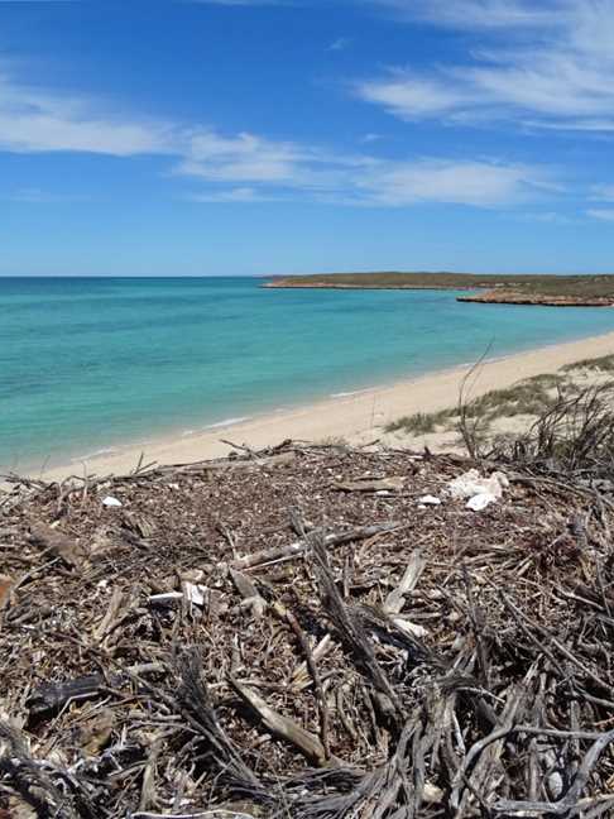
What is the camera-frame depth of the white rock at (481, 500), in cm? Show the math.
Edges: (466, 508), (495, 494)
True size parallel to the image plane ≈ 17.4 cm
Size in the image = √((495 − 466)² + (508 − 494)²) = 32 px
Focal length ≈ 690 px
Distance from the camera = focal length × true size ÷ size in the image = 690 × 17.4 ÷ 32 = 375.2 cm
